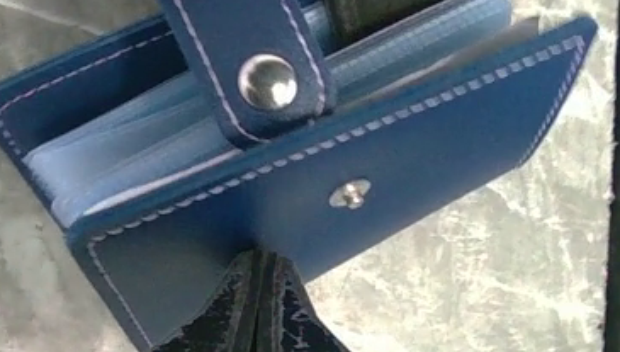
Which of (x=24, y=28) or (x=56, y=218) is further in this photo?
(x=24, y=28)

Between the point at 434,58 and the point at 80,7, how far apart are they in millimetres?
84

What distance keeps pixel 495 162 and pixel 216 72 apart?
0.062m

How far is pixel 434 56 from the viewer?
0.450 feet

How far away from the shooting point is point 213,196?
0.402 feet

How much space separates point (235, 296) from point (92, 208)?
35 millimetres

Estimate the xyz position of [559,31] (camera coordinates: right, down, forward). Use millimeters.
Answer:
(45, -26, 132)

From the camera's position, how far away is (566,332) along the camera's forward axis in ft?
0.796

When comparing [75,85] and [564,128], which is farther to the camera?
[564,128]

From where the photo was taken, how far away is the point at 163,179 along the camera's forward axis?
0.437 feet

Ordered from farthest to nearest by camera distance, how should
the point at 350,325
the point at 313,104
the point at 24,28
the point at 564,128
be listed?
1. the point at 564,128
2. the point at 350,325
3. the point at 24,28
4. the point at 313,104

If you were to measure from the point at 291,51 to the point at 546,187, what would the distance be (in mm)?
133

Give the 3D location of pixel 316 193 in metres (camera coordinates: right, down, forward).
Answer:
(0.001, 0.003, 0.134)

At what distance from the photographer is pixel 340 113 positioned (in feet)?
0.421

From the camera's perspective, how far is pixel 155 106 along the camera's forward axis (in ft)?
0.453

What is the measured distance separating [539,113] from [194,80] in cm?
6.7

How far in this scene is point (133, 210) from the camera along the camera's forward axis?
0.395ft

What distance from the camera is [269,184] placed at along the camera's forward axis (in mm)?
126

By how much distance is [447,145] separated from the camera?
0.456 ft

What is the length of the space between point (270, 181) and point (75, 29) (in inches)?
2.88

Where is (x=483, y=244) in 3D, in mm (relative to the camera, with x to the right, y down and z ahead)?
(53, 21, 224)

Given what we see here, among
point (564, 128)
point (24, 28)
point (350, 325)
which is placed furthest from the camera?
point (564, 128)

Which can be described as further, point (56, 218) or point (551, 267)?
point (551, 267)
